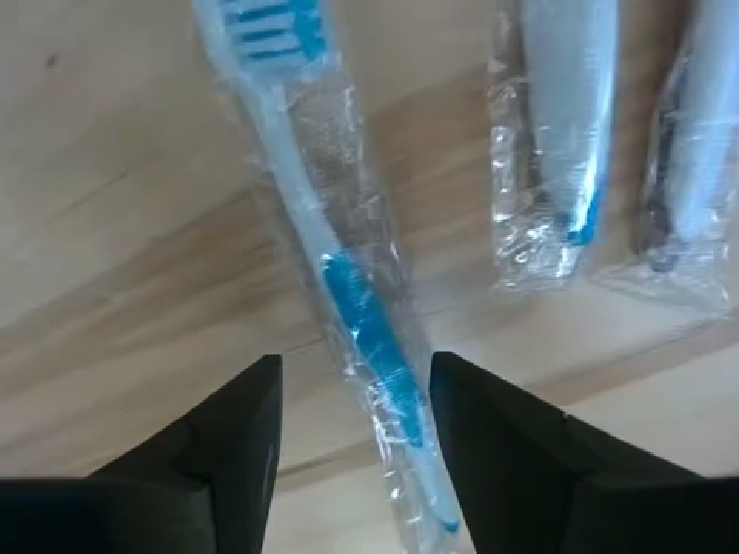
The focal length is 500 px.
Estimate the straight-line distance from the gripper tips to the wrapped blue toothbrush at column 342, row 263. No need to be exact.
That's about 3 cm.

